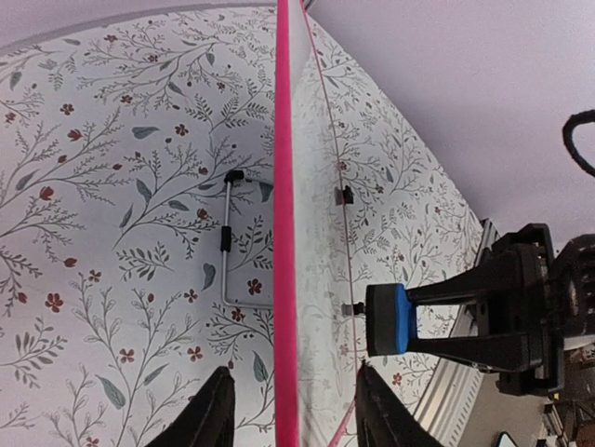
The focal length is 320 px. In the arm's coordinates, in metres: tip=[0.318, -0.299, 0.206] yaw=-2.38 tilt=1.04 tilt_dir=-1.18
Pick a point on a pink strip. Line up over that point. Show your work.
Pink strip: at (284, 260)
Going straight down, the gripper lands at: (295, 379)
Offset right in the picture ≈ -0.014 m
Offset up in the picture ≈ 0.035 m
Picture right, in the arm's axes = (cos(yaw), sin(yaw)) = (cos(-2.38), sin(-2.38)) = (-0.724, -0.690)
Picture up, in the arm's axes = (-sin(yaw), cos(yaw)) = (0.690, -0.724)
Move = offset right * picture right + offset up * picture up = -0.014 * (-0.724, -0.690) + 0.035 * (0.690, -0.724) = (0.034, -0.016) m
Target = tip + move = (0.318, -0.299) + (0.034, -0.016) = (0.352, -0.315) m
Distance to move = sqrt(0.034^2 + (-0.016)^2) = 0.038 m
Lined up before the move (within 0.02 m)? 0.038 >= 0.02, so no
